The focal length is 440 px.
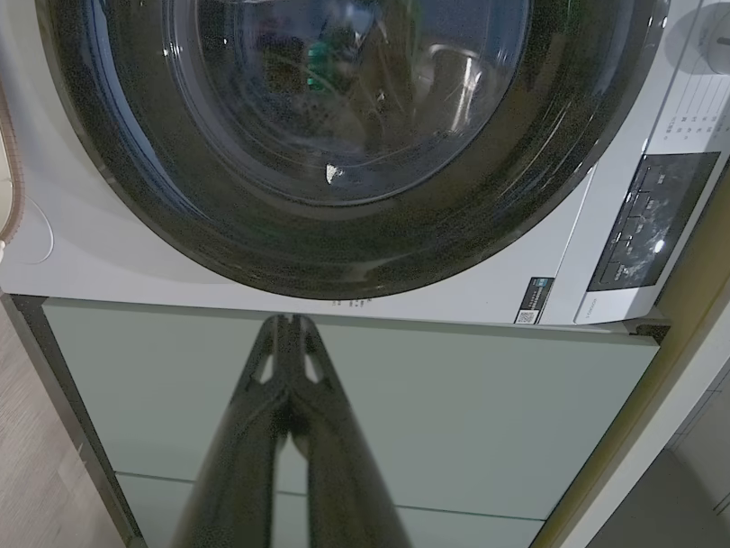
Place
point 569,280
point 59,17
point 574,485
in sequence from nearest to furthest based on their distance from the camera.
point 59,17
point 569,280
point 574,485

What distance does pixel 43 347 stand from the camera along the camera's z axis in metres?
0.608

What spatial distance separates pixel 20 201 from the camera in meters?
0.403

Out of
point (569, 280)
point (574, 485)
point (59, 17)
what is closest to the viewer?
point (59, 17)

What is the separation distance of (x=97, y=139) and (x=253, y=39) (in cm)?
17.4

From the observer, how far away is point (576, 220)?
46.1cm

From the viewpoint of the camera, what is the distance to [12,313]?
575 mm

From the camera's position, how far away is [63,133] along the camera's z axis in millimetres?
402

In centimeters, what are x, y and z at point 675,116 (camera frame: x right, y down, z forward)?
(26.6, -13.6, 41.4)

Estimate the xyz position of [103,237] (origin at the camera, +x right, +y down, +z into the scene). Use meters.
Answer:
(-0.307, -0.042, 0.472)

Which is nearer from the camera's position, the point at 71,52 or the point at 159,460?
the point at 71,52

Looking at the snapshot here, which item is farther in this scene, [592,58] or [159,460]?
[159,460]

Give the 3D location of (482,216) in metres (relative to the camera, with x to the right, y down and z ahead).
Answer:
(0.106, -0.053, 0.428)

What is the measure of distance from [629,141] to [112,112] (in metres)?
0.467

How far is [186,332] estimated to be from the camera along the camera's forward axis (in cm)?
55.2

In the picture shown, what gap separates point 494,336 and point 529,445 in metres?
0.214

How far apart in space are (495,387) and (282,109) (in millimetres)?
424

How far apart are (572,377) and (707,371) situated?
0.135 metres

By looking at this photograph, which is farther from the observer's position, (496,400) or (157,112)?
(496,400)

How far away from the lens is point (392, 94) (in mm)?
418

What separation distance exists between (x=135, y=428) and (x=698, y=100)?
828 millimetres

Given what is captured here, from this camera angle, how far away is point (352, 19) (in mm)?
385

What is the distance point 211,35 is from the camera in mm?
385
